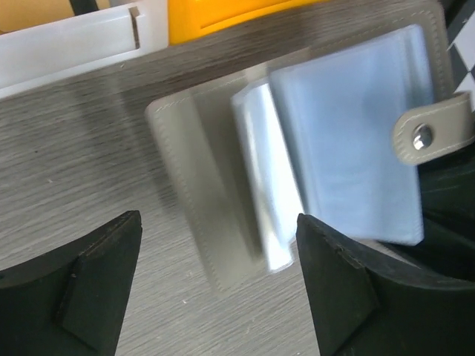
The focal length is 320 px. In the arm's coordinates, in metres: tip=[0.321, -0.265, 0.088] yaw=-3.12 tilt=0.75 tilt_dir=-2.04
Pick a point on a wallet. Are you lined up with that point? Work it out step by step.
Wallet: pixel (250, 170)
Going straight down, the gripper lands at: (216, 218)
Offset right in the image: about 0.015 m
Offset up in the image: about 0.023 m
Image right, in the arm's axes = (cos(yaw), sin(yaw)) = (cos(-3.12), sin(-3.12)) = (-1.000, -0.022)
Image up, in the arm's axes = (-sin(yaw), cos(yaw)) = (0.022, -1.000)
Move = offset right * image right + offset up * image up = 0.015 * (-1.000, -0.022) + 0.023 * (0.022, -1.000) = (-0.014, -0.023) m
Goal = tip + move = (0.321, -0.265) + (-0.014, -0.023) = (0.307, -0.288) m
Length of the move = sqrt((-0.014)^2 + (-0.023)^2) = 0.027 m
Lined up (within 0.02 m)? 0.027 >= 0.02, so no
